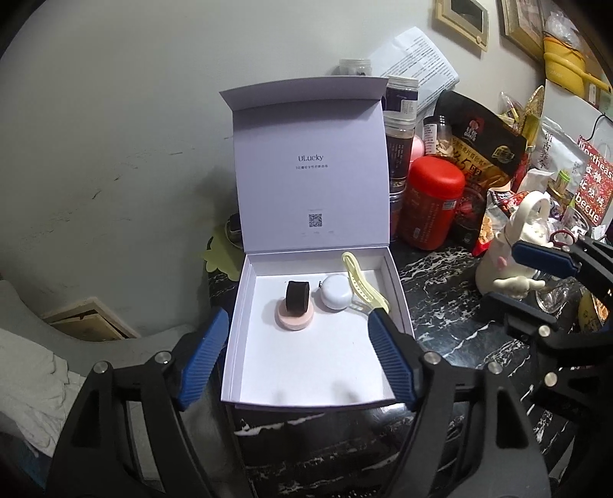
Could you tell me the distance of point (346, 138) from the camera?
30.5 cm

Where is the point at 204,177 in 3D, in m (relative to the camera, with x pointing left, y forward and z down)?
(0.183, 0.418, -0.131)

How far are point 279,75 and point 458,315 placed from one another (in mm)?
496

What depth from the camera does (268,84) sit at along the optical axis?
25.1 centimetres

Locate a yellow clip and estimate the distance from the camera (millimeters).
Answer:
[362, 284], 311 millimeters

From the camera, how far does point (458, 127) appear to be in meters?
0.330

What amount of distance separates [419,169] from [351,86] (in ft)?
0.553

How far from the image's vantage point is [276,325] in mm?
328

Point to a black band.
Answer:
(298,297)

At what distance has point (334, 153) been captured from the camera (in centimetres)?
31.1

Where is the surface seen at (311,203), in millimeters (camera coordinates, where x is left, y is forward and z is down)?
(-18, 331, -60)

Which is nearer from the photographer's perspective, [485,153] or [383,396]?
[383,396]

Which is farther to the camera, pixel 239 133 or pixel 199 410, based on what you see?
pixel 199 410

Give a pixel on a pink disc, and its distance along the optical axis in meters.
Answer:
[295, 320], 0.309 meters

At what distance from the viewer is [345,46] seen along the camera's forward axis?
0.311 metres

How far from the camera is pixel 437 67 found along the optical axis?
320mm

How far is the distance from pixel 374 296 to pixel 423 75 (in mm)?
440

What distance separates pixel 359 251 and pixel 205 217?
32.4 centimetres

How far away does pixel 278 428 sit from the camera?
22.4cm

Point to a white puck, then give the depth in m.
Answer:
(334, 293), 0.317 m

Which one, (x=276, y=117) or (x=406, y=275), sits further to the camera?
(x=406, y=275)
